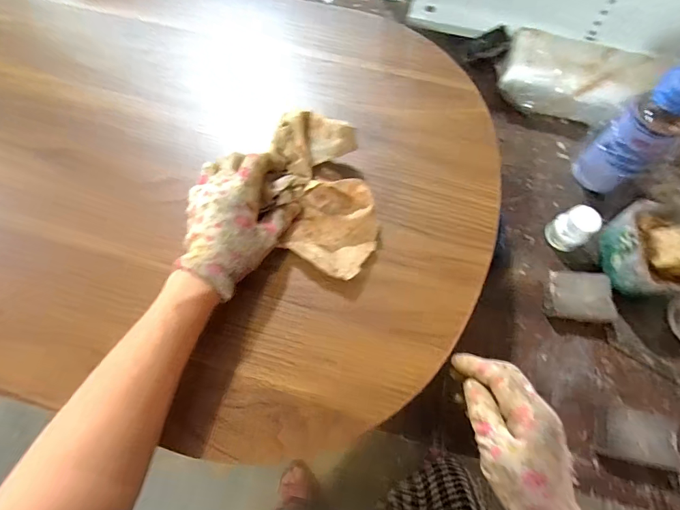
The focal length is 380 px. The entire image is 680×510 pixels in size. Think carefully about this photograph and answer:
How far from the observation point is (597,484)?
1.332ft

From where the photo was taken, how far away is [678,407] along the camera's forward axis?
16.88 inches

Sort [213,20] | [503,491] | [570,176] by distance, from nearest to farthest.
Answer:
[503,491]
[213,20]
[570,176]

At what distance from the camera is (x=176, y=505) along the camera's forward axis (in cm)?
109.6

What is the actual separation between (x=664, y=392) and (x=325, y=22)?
59.2 centimetres

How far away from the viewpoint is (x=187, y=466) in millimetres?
1132

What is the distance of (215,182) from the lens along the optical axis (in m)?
0.35

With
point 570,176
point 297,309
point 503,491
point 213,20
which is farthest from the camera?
point 570,176

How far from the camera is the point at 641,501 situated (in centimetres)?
40.0

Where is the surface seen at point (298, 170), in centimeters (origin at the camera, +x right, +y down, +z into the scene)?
(-4.1, -8.1, 36.6)

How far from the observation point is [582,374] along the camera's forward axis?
441 millimetres

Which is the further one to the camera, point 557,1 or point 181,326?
point 557,1

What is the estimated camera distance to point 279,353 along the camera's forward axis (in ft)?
1.14

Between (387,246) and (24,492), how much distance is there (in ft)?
1.07

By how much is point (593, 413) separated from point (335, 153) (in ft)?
1.28

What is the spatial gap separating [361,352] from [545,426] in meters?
0.15

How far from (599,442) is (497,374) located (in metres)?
0.20

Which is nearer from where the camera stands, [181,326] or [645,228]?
[181,326]

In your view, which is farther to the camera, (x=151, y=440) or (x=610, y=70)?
(x=610, y=70)

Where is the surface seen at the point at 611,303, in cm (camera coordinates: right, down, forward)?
(30.9, 5.5, 44.9)

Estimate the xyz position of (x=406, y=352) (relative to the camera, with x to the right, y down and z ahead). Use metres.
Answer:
(0.058, 0.088, 0.346)

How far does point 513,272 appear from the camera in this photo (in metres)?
0.48

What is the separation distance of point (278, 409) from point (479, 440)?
16.4cm
